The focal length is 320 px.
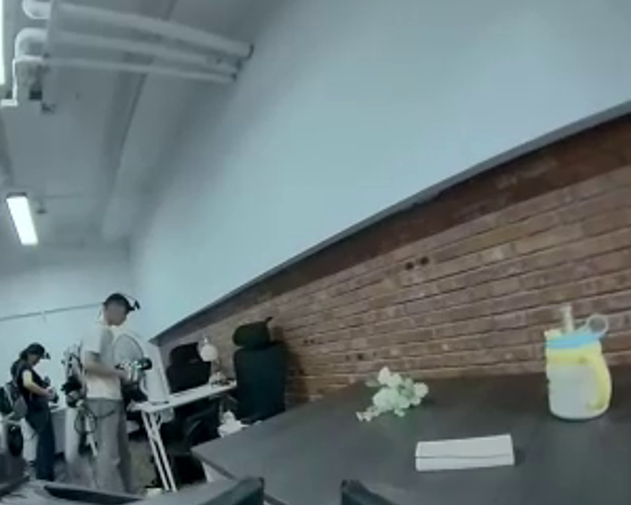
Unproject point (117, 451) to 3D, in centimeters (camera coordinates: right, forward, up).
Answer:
(-135.5, 163.3, -128.0)

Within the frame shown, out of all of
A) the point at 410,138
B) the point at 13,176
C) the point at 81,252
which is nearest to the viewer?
the point at 410,138

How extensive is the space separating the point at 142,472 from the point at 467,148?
3.281 meters

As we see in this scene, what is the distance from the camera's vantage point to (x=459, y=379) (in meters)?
0.966

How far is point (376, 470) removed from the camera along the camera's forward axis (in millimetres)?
486

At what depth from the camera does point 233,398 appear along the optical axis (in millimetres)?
1977

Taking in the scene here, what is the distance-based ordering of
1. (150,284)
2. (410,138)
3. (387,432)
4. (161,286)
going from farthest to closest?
(150,284) > (161,286) > (410,138) > (387,432)

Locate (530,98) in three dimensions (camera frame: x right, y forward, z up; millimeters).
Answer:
(628, 852, 482)

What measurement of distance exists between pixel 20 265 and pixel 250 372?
161.73 inches

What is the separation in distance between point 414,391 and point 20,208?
368.3 cm

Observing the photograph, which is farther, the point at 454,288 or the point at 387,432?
the point at 454,288

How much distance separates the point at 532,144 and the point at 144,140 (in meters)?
2.996

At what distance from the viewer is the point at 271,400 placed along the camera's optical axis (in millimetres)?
1703

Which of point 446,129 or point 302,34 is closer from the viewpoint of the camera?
point 446,129

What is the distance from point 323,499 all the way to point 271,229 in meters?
1.501

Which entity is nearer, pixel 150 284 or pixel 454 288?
pixel 454 288

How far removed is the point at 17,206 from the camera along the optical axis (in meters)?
2.433

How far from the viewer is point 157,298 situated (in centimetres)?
360.0

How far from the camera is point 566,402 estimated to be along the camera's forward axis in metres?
0.470

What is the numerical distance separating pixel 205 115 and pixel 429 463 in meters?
2.584

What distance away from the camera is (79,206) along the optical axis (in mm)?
3440

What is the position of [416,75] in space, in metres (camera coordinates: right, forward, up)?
(0.366, 1.129, 0.657)

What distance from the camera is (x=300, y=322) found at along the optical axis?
1.835 meters
